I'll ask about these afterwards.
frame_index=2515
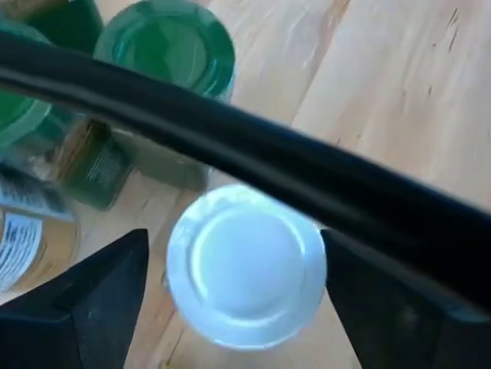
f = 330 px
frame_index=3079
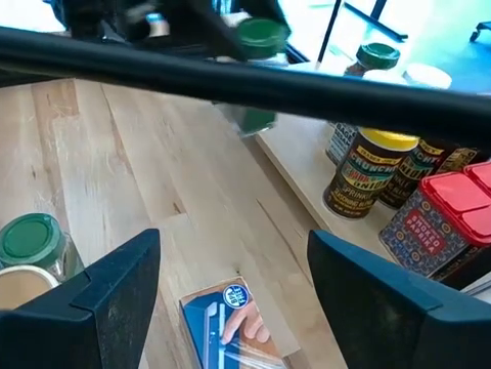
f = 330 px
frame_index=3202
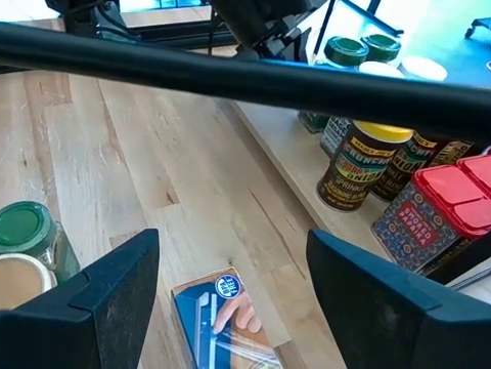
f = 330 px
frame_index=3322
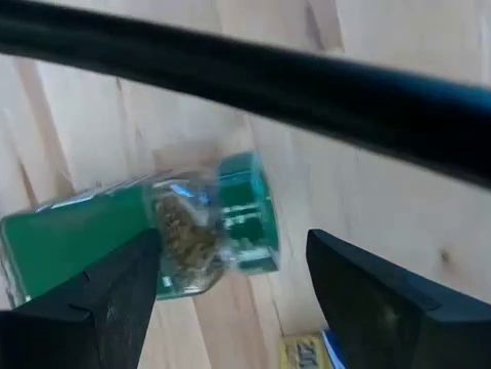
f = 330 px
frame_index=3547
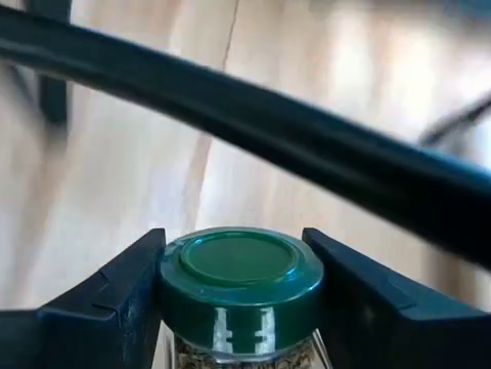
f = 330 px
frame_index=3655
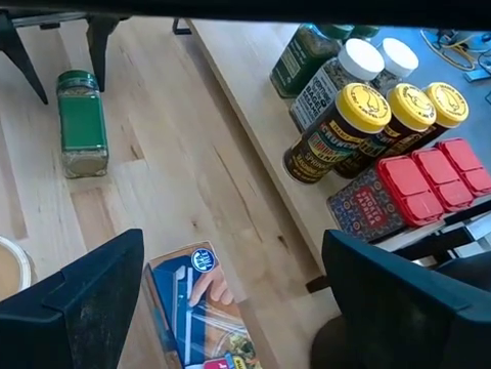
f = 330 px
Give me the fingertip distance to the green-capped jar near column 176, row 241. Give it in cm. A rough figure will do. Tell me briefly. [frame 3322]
The green-capped jar near column 176, row 241 is 2 centimeters away.
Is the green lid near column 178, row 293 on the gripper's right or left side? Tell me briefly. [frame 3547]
Should be left.
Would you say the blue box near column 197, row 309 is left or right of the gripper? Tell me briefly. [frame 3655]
Pretty sure it's left.
